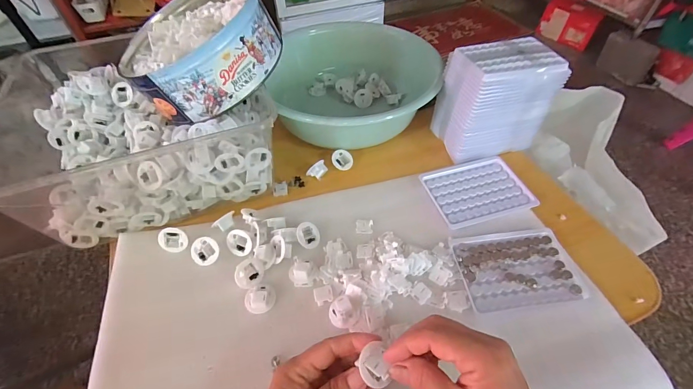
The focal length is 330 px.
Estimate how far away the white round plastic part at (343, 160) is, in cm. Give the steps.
Edge pixels: (331, 160), (353, 160)
True size ≈ 3.4 cm
Size in the image = 353 - 331 = 22 px
Distance = focal length × true size / size in the image = 330 × 3.4 / 22 = 51.0 cm
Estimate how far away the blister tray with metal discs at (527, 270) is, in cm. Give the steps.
Edge pixels: (449, 241), (587, 297)
True size ≈ 16.9 cm
Size in the image = √((587 - 449)² + (297 - 241)²) = 149 px
Distance = focal length × true size / size in the image = 330 × 16.9 / 149 = 37.4 cm
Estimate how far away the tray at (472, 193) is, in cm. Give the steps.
Edge pixels: (419, 176), (539, 204)
True size ≈ 16.9 cm
Size in the image = √((539 - 419)² + (204 - 176)²) = 123 px
Distance = focal length × true size / size in the image = 330 × 16.9 / 123 = 45.3 cm
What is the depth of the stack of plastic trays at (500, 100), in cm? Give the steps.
Edge pixels: (444, 73), (571, 73)
True size ≈ 18.8 cm
Size in the image = 571 - 444 = 127 px
Distance = focal length × true size / size in the image = 330 × 18.8 / 127 = 48.9 cm
